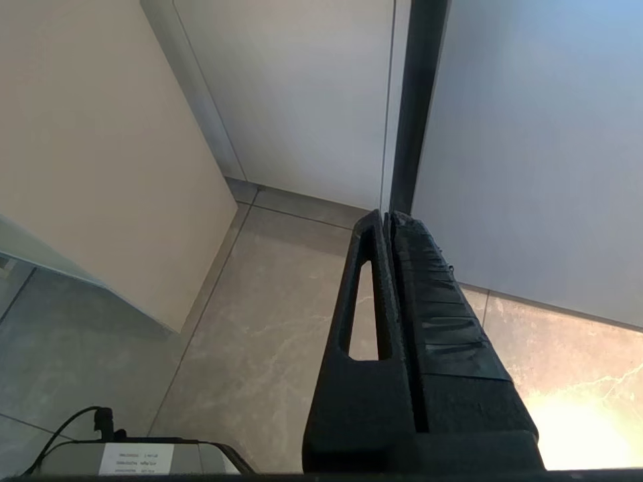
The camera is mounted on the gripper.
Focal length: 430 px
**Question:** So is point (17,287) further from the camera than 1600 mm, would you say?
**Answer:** No

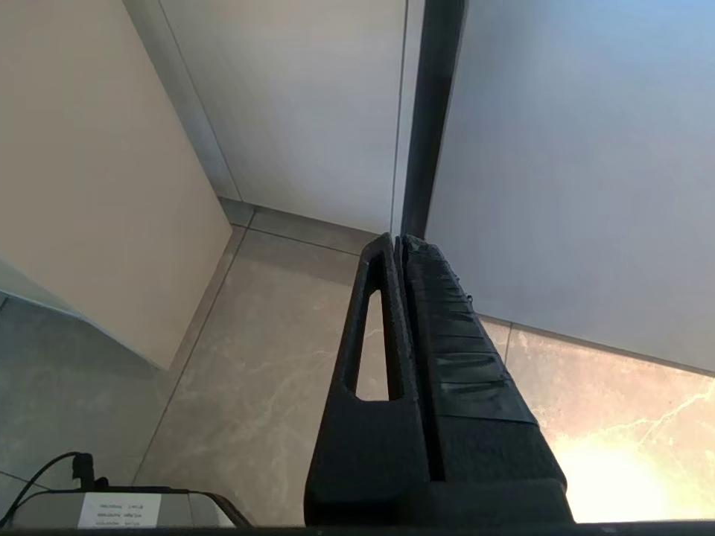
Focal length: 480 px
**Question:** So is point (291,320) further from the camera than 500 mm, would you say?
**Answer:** Yes

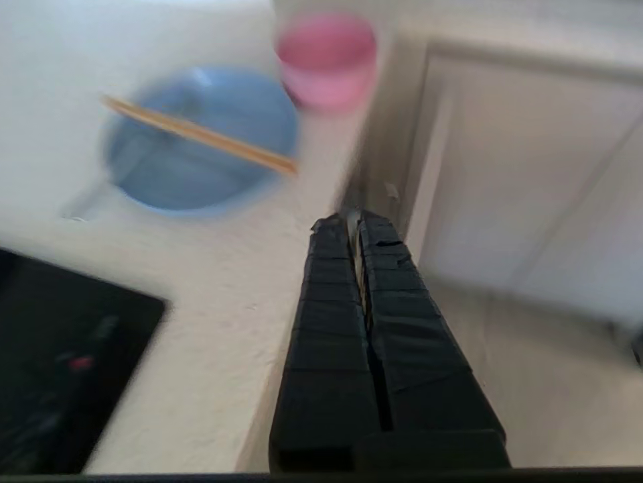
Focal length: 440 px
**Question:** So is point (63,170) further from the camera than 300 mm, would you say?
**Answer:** Yes

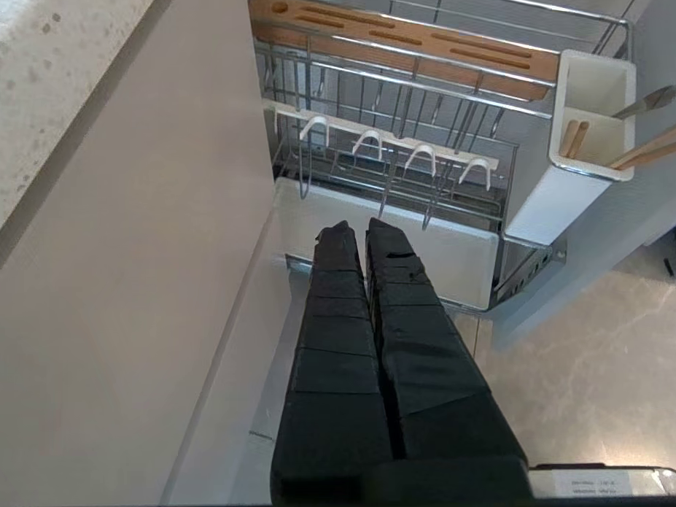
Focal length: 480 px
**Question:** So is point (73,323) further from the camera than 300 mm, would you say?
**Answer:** No

